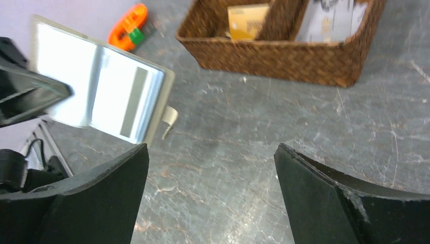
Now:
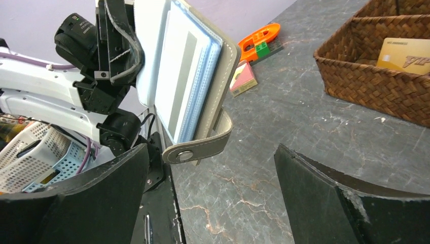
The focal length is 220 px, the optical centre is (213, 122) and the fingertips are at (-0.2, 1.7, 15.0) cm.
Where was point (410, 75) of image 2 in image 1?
[245, 43]
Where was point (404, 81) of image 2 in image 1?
[243, 48]
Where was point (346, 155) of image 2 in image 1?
[226, 118]
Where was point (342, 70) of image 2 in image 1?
[202, 46]
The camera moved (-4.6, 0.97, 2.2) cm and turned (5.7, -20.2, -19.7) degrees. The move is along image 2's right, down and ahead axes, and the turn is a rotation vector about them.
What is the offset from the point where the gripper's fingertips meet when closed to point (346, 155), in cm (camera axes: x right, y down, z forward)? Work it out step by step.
Same point in image 1: (226, 118)
Lens distortion: small
Corrected for the turn = (226, 118) rotated by (-5.7, 20.2, 19.7) degrees = (304, 160)
Parallax in x = 304 - 346 = -42 px
Pixels from centre = 304 - 213 = 91 px
Depth = (focal length × move right - pixels from centre × move ahead) / parallax = (220 × (-4.6) - 91 × 2.2) / (-42) = (-1012 - 200.2) / (-42) = -1212.2 / (-42) = 28.9 cm
Right of the camera = (x - centre x) × depth / focal length = (346 - 213) × 28.9 / 220 = 17.5 cm
Down from the camera = (y - centre y) × depth / focal length = (155 - 122) × 28.9 / 220 = 4.3 cm
From the fingertips = (right, down, depth) - fingertips = (17.5, 4.3, 28.9) - (-0.2, 1.7, 15.0) = (17.7, 2.6, 13.9) cm
Between the fingers? no
